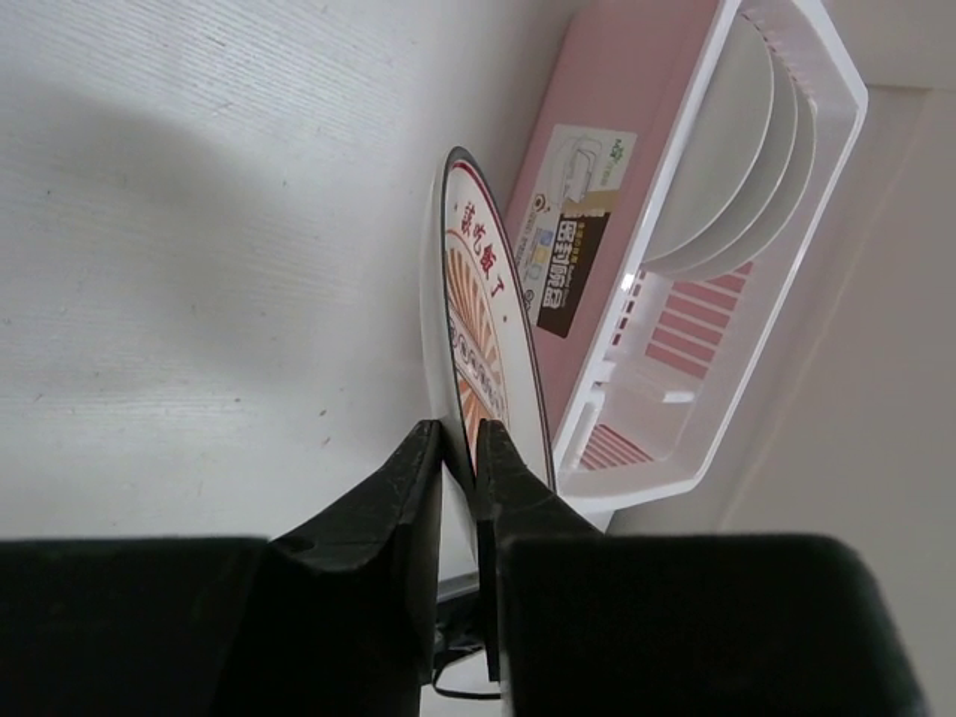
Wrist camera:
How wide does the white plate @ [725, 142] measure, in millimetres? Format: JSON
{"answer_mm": 44}
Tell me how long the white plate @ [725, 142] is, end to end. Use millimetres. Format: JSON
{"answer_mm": 127}
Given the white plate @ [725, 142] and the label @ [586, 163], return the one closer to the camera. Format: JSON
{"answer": "white plate"}
